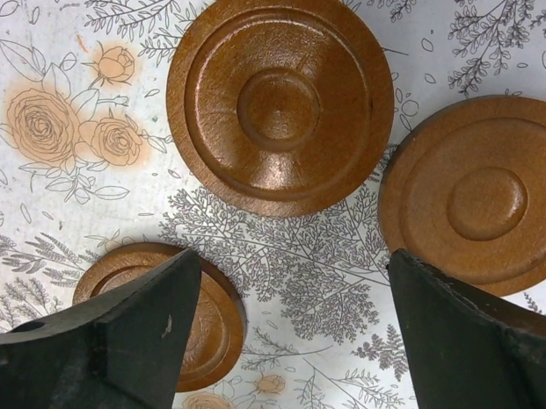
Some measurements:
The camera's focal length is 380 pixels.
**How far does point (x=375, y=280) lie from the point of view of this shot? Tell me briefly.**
Roughly 8.8 inches.

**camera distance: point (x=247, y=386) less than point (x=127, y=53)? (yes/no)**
No.

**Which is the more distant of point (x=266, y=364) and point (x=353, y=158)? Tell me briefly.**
Point (x=266, y=364) is the farther one.

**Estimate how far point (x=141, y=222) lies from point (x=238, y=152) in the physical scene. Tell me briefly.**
Straight line: 3.0 inches.

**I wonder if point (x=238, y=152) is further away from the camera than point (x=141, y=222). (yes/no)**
No.

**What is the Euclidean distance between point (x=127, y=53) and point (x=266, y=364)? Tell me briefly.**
My estimate is 8.1 inches.

